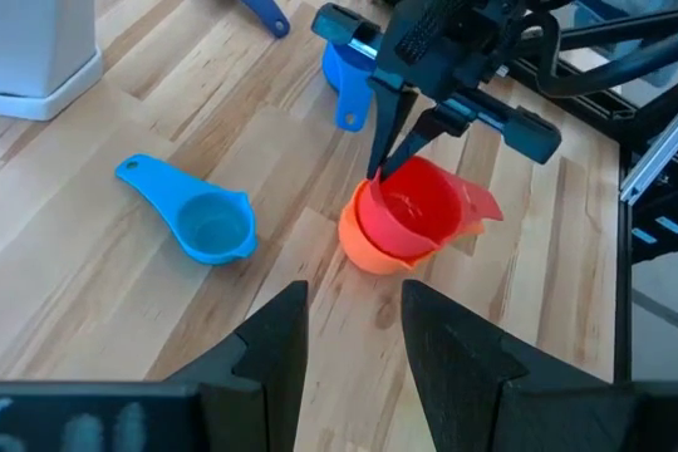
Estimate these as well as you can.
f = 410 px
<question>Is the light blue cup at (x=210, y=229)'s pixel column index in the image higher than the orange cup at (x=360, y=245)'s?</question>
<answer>no</answer>
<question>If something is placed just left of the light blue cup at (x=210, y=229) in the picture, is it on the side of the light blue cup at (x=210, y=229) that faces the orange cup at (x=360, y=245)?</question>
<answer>no</answer>
